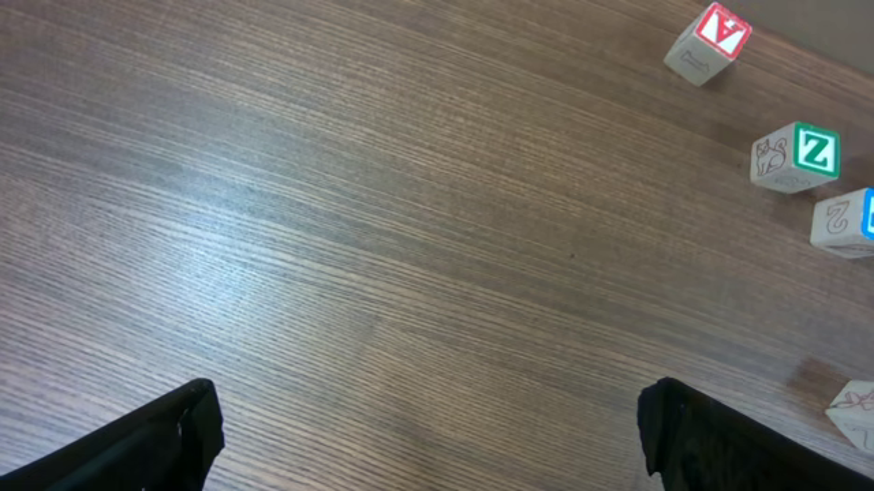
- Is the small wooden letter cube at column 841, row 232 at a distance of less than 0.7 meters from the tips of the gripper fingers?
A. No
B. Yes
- B
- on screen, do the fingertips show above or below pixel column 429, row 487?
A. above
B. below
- A
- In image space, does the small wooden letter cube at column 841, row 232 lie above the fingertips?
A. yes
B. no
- A
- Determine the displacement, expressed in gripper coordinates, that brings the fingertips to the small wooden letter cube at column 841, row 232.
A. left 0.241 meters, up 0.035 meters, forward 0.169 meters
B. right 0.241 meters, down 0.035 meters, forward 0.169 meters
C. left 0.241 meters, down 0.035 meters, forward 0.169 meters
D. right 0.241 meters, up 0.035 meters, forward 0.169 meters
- B
